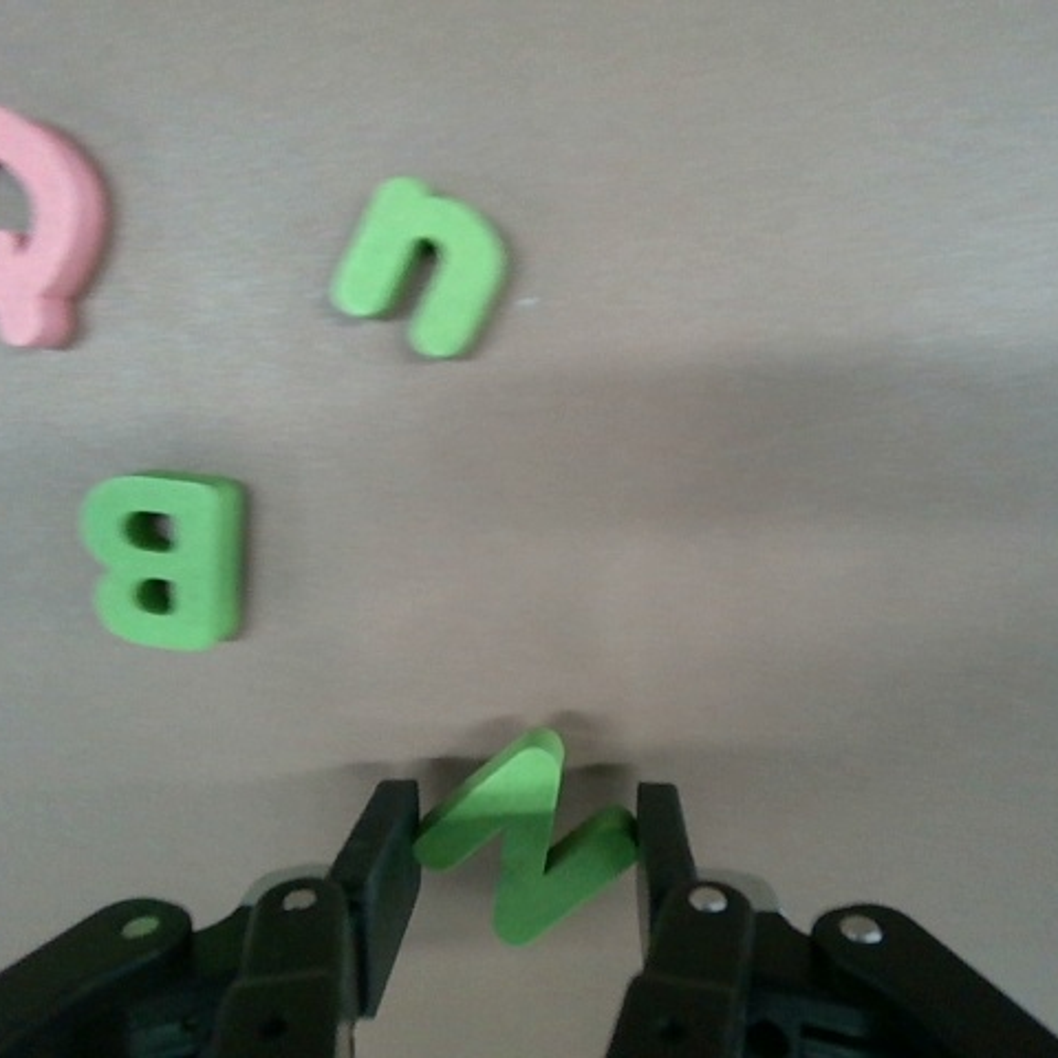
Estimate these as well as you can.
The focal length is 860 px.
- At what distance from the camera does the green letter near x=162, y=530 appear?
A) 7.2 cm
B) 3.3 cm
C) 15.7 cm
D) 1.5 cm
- C) 15.7 cm
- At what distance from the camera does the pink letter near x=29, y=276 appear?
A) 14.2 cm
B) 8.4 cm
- A) 14.2 cm
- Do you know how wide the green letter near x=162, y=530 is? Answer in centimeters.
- 2.5 cm
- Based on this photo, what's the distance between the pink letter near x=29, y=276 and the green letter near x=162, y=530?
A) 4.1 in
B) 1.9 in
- B) 1.9 in
